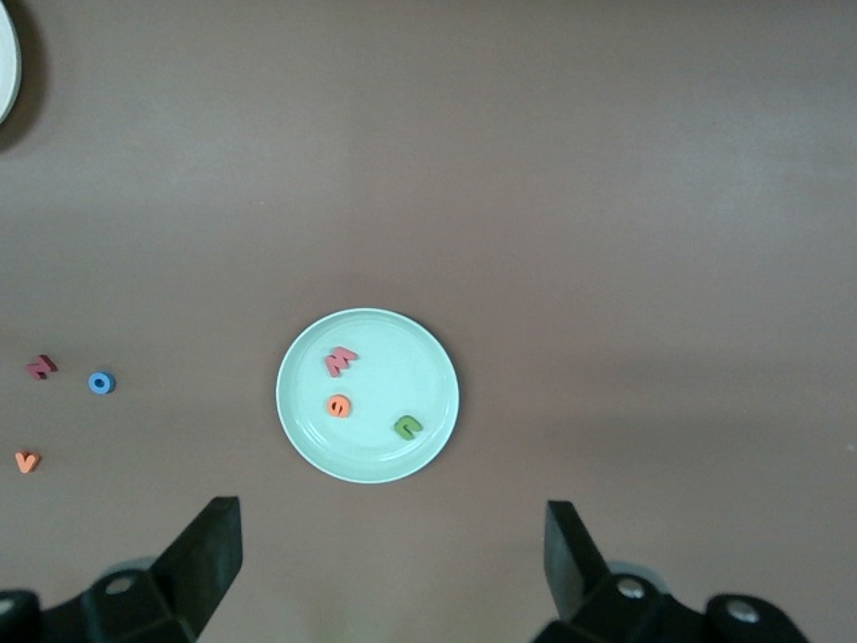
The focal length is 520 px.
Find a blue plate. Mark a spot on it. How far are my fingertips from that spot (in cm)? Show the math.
Where the fingertips would meet: at (397, 512), depth ≈ 16.4 cm
Blue plate: at (399, 375), depth ≈ 57.9 cm
Ahead = object depth − fingertip depth = 57.9 − 16.4 = 41.5 cm
Right of the fingertips ≈ -2.5 cm
Down from the fingertips ≈ -0.2 cm
Distance = √(ahead² + right² + down²) = √(41.5² + (-2.5)² + (-0.2)²) = 41.6 cm
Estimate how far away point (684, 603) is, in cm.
62.2
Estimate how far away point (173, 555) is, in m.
0.12
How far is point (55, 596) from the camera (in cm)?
64.6
